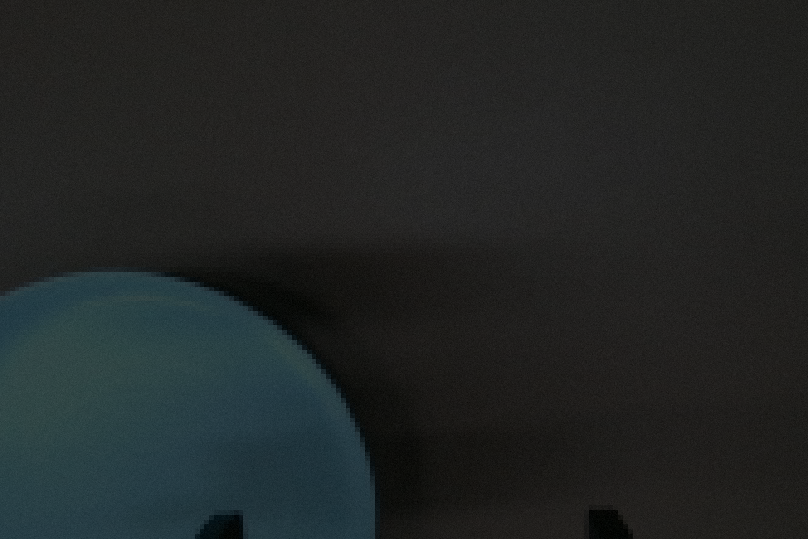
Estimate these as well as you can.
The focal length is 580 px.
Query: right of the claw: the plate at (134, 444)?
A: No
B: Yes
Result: A: No
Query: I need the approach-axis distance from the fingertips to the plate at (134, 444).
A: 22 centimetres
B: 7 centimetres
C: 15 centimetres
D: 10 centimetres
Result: B: 7 centimetres
